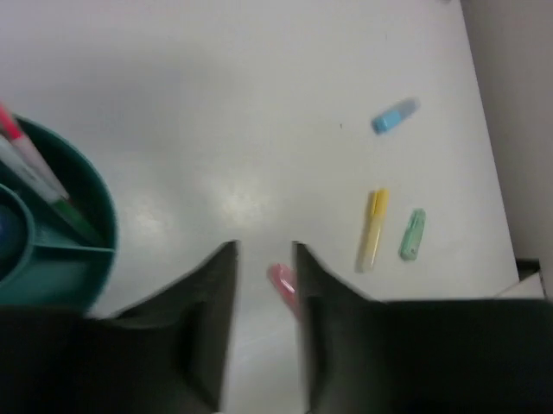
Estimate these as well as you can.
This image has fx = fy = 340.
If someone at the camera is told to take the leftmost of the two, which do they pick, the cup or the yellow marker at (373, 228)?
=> the cup
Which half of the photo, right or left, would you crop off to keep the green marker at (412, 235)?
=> left
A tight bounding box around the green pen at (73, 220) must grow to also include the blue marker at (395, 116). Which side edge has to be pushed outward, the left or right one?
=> right
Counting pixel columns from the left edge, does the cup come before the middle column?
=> yes
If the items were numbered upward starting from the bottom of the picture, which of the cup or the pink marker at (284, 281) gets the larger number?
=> the cup
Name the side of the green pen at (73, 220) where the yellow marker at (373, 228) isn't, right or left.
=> left
